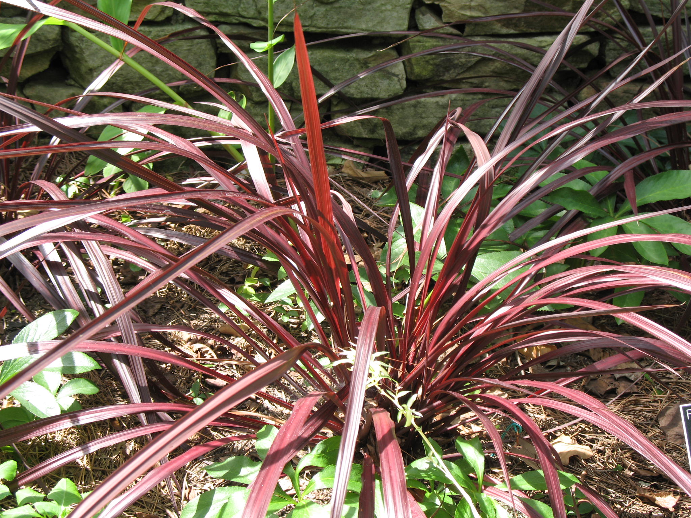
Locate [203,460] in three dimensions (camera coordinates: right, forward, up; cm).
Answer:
(-33, 114, -47)

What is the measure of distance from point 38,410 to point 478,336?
82 cm

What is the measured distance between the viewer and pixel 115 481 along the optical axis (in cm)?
54

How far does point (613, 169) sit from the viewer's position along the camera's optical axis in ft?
4.31

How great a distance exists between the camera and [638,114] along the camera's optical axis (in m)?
1.58

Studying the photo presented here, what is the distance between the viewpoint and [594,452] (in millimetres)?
1192

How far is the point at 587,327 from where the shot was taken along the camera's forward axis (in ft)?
4.71

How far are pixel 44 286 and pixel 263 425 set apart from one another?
1.92 ft

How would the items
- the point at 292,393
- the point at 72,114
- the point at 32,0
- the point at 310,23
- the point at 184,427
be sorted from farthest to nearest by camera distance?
the point at 310,23
the point at 72,114
the point at 292,393
the point at 32,0
the point at 184,427

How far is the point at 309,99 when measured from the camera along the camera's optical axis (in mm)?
736

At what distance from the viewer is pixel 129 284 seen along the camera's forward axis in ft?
5.04

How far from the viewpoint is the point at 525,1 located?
178 cm

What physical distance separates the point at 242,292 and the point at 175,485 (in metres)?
0.57

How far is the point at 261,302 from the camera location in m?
1.46

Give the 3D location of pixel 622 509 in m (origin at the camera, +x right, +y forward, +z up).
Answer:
(0.61, 1.07, -0.55)

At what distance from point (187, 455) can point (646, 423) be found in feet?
3.73

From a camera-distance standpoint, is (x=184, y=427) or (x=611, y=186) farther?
(x=611, y=186)

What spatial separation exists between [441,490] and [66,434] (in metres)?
0.87

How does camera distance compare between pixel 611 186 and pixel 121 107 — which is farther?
pixel 121 107

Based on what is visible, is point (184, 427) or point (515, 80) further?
point (515, 80)

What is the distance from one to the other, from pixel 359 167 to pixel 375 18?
562mm

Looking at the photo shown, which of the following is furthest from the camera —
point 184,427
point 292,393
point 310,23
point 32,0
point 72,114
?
point 310,23

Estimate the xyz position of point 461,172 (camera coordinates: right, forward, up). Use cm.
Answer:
(39, 163, 29)
